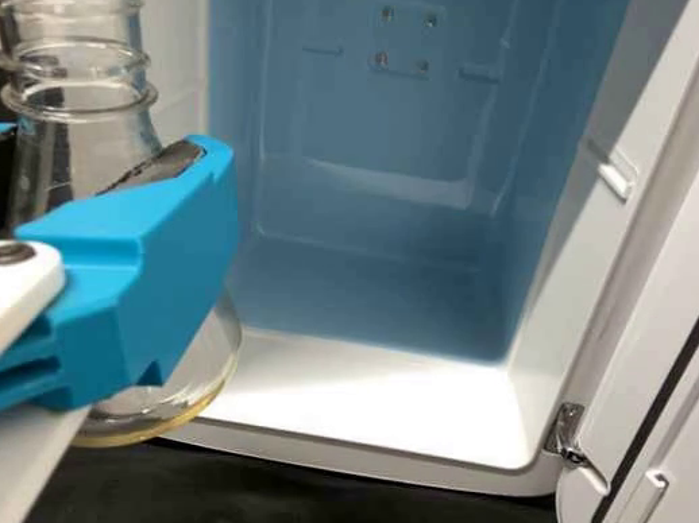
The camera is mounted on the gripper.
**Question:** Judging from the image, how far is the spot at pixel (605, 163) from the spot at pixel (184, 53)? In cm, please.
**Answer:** I get 20.6 cm.

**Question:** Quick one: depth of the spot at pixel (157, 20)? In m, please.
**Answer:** 0.248 m or so.

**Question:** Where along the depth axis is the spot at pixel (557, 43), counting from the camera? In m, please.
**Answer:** Maybe 0.385 m.

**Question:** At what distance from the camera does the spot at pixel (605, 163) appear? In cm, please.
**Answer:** It's 28.0 cm away.

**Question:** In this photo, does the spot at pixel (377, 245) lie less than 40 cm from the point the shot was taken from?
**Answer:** No

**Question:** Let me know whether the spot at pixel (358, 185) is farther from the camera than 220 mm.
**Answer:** Yes

